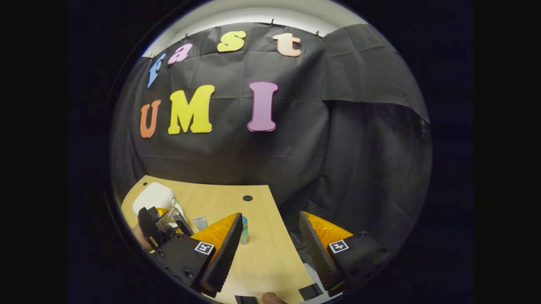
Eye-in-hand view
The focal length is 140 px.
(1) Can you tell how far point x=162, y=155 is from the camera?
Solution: ~0.736 m.
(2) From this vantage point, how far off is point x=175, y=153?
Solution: ~0.757 m.
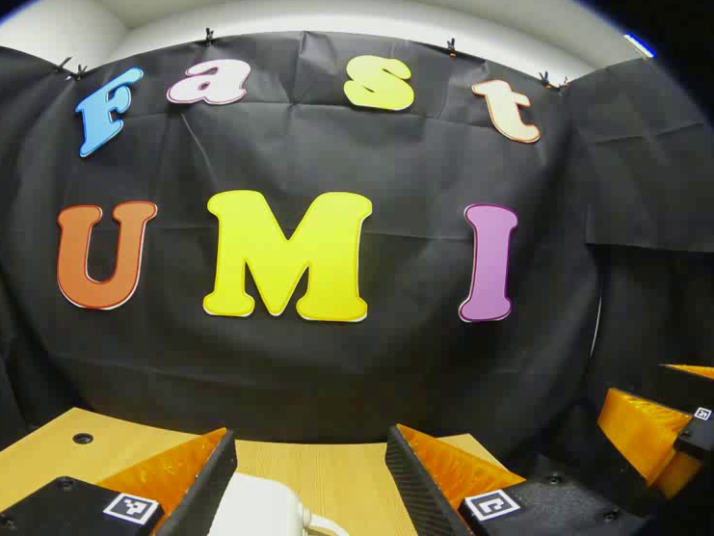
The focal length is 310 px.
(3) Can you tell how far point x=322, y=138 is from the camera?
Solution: ~0.618 m.
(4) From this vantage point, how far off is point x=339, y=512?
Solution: ~0.332 m.
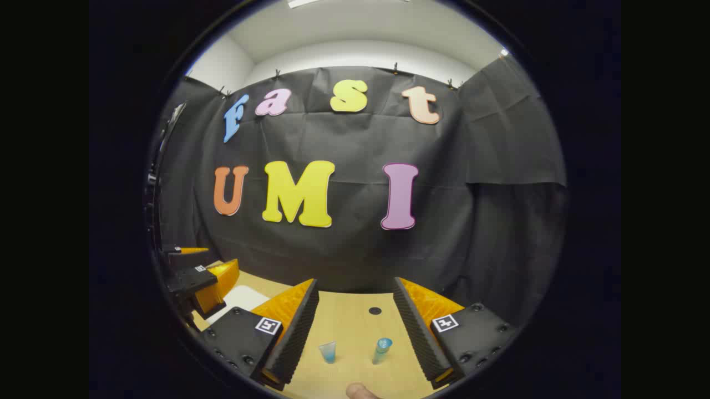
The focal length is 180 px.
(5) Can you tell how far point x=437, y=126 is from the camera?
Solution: ~0.761 m.
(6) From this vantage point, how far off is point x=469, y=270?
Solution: ~0.845 m.
